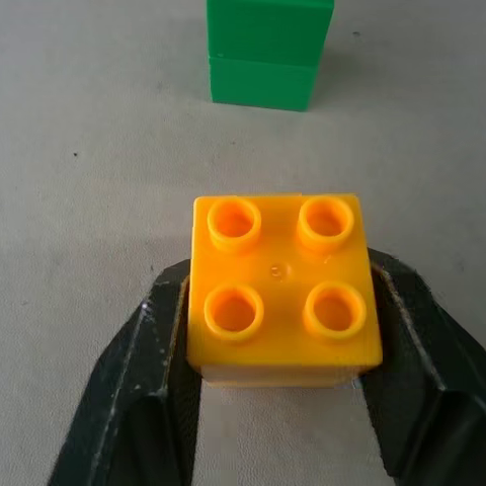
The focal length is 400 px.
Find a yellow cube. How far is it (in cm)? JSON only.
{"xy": [282, 288], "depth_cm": 7.5}
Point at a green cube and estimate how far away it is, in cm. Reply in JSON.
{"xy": [268, 56], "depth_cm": 11.4}
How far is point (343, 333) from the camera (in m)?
0.069
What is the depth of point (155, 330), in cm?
6.9
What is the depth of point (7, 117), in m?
0.133
